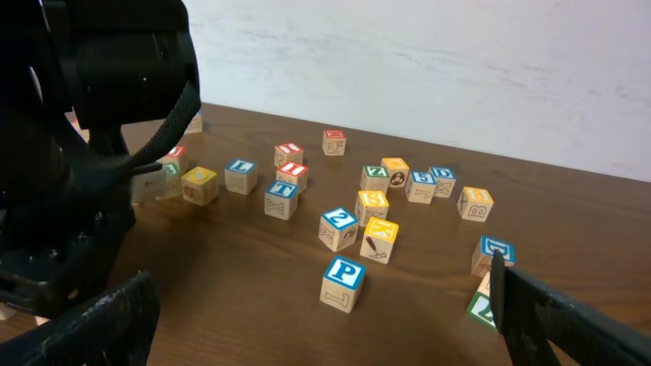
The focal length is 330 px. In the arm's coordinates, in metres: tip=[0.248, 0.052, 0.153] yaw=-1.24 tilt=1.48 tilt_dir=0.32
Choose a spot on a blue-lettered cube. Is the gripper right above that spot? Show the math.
Blue-lettered cube: at (281, 196)
Going straight down, the gripper lands: below the picture
Error right in the picture ≈ -0.036 m
Error up in the picture ≈ 0.240 m
Picture right, in the arm's axes = (cos(yaw), sin(yaw)) = (cos(-1.24), sin(-1.24)) = (0.325, -0.946)
Picture up, in the arm's axes = (-sin(yaw), cos(yaw)) = (0.946, 0.325)
Move = error right * picture right + error up * picture up = -0.036 * (0.325, -0.946) + 0.240 * (0.946, 0.325) = (0.215, 0.112) m
Target = tip + move = (0.248, 0.052) + (0.215, 0.112) = (0.463, 0.164) m
Length of the move = sqrt(0.215^2 + 0.112^2) = 0.242 m
Lined up (within 0.02 m)? 0.242 >= 0.02, so no
